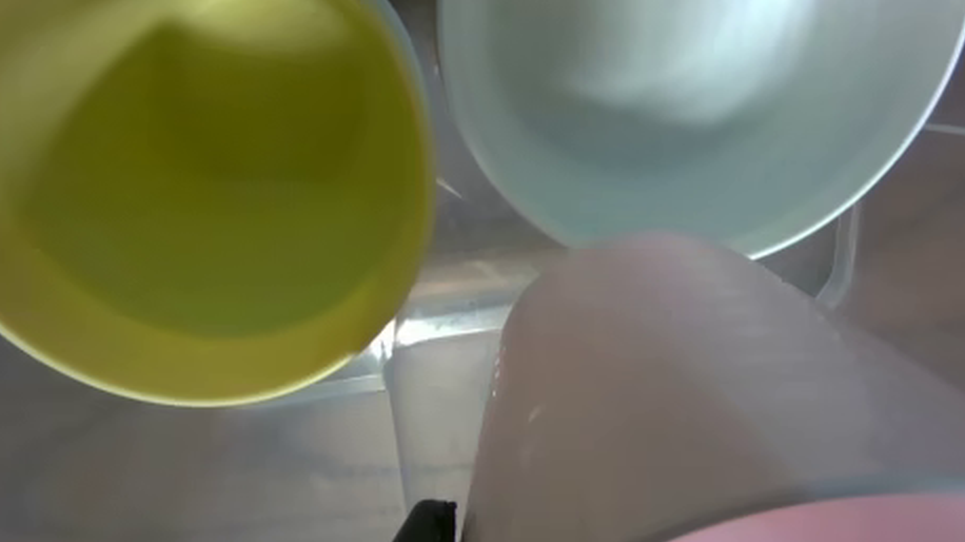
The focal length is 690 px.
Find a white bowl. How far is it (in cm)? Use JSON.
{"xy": [700, 57], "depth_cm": 20.2}
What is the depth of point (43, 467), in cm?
26.6
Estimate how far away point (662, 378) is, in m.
0.08
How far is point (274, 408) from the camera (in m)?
0.26
